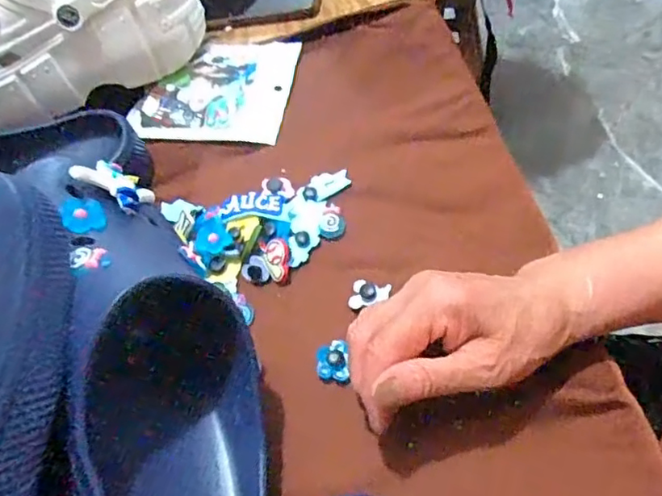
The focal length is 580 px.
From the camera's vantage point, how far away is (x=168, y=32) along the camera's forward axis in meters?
0.48

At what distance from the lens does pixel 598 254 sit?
31.9 cm

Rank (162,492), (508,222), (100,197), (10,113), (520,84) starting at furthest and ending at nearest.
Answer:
(520,84) → (10,113) → (508,222) → (100,197) → (162,492)

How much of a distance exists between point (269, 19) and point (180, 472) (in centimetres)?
43.3

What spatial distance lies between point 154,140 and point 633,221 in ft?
3.19

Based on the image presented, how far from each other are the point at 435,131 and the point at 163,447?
0.29 m

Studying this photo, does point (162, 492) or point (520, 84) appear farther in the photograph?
point (520, 84)

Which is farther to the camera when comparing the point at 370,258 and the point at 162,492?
the point at 370,258

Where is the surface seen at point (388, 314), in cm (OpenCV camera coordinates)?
(2.9, 3.4, 29.3)

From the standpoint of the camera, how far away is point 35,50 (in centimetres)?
46.7

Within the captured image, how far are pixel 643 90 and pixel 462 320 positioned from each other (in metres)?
1.28

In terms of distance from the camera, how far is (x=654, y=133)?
48.02 inches

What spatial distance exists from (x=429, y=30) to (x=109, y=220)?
0.33 metres

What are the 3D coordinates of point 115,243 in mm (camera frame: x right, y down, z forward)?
(-114, -2, 306)

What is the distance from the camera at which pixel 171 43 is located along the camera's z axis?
485 millimetres

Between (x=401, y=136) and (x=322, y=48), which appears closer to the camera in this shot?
(x=401, y=136)

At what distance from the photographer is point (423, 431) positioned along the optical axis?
31.7 cm

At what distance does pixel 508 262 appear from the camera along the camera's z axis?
367 mm

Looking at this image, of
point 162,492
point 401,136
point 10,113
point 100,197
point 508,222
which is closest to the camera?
point 162,492

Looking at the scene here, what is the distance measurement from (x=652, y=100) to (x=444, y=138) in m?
1.09

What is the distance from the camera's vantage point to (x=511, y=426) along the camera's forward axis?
0.31 metres

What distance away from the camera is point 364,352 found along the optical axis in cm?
29.3

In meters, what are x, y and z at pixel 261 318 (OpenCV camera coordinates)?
(-0.046, 0.046, 0.376)
